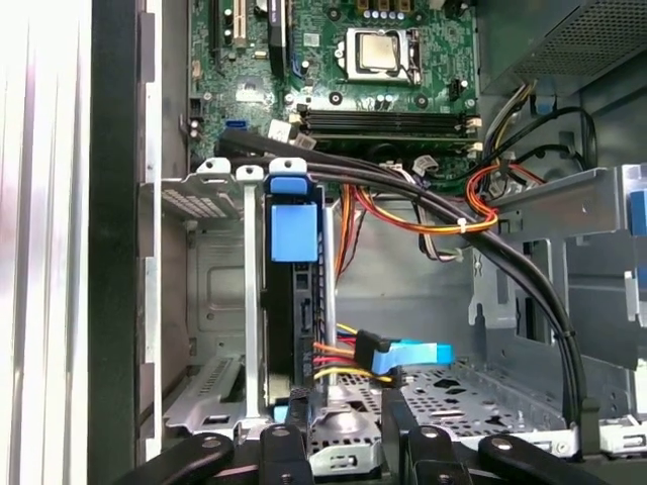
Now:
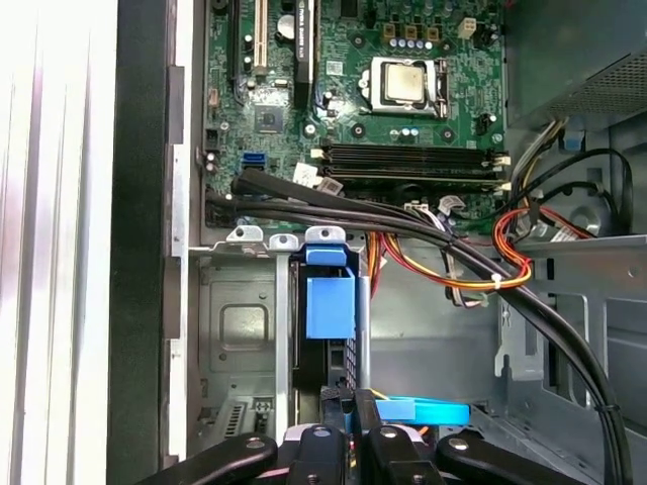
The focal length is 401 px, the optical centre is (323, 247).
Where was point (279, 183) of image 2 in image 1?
[254, 138]
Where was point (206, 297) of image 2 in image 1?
[194, 260]
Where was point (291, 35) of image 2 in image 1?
[267, 6]
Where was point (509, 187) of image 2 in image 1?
[480, 147]
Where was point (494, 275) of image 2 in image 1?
[460, 220]
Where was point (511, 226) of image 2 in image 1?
[484, 186]
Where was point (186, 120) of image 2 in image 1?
[157, 61]
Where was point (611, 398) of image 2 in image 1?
[567, 325]
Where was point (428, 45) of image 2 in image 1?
[400, 16]
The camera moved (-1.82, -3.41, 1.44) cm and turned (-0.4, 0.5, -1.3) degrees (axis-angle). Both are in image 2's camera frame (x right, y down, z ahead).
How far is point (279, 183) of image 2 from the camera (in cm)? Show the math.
Same point in image 1: (254, 138)
Lens distortion: small
With the camera's turn undone = (254, 138) rotated by (0.4, -0.5, 1.3) degrees = (253, 133)
Shift in y = 133 - 183 = -50 px
Pixels from centre = 133 - 247 = -114 px
Depth = (focal length * move down - pixels from centre * move ahead) / shift = (401 * (-3.41) - (-114) * 1.44) / (-50) = (-1367.41 - (-164.16)) / (-50) = -1203.25 / (-50) = 24.1 cm
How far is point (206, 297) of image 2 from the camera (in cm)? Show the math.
Same point in image 1: (194, 260)
Lens distortion: small
With the camera's turn undone = (194, 260) rotated by (0.4, -0.5, 1.3) degrees = (190, 254)
Shift in y = 254 - 297 = -43 px
Pixels from centre = 254 - 247 = 7 px
Depth = (focal length * move down - pixels from centre * move ahead) / shift = (401 * (-3.41) - 7 * 1.44) / (-43) = (-1367.41 - 10.08) / (-43) = -1377.49 / (-43) = 32.0 cm
